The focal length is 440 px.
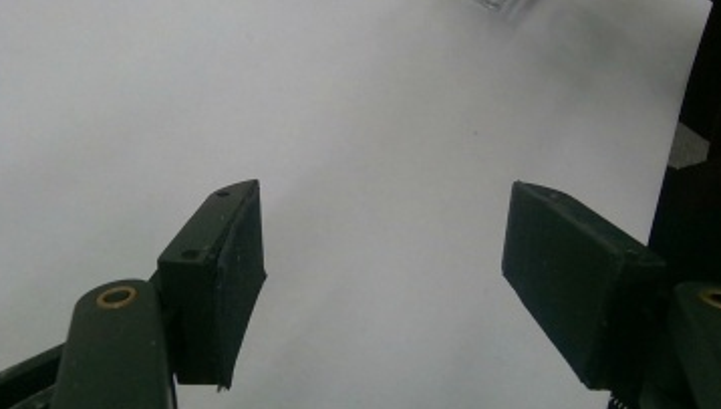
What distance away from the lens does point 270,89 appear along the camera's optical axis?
0.229 m

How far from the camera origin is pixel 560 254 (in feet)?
0.283

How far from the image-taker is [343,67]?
0.831 feet

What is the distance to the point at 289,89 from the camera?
0.764 ft

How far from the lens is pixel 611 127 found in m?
0.298

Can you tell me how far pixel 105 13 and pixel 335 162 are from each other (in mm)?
146

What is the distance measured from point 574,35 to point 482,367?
28.1 centimetres

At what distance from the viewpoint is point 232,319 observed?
79 millimetres

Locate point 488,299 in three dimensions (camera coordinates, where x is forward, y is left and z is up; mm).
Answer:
(203, -58, -44)

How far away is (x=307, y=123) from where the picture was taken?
0.224 metres

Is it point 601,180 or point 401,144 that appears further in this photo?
point 601,180

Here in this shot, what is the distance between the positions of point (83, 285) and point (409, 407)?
5.15 inches

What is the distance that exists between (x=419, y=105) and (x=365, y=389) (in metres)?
0.159

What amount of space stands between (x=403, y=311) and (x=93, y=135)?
0.155 metres

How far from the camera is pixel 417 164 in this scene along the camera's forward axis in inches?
9.15

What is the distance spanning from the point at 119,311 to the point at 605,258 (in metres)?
0.078

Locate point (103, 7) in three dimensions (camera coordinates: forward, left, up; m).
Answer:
(0.225, 0.136, 0.105)

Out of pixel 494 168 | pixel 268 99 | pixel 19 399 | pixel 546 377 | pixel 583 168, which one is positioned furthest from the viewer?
pixel 583 168

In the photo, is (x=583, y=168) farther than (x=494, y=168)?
Yes

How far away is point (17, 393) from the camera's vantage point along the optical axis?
60 mm

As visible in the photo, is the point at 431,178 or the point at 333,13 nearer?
the point at 431,178

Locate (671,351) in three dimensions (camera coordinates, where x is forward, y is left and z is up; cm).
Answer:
(6.9, -4.8, -2.3)

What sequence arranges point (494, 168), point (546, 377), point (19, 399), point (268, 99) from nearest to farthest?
1. point (19, 399)
2. point (546, 377)
3. point (268, 99)
4. point (494, 168)
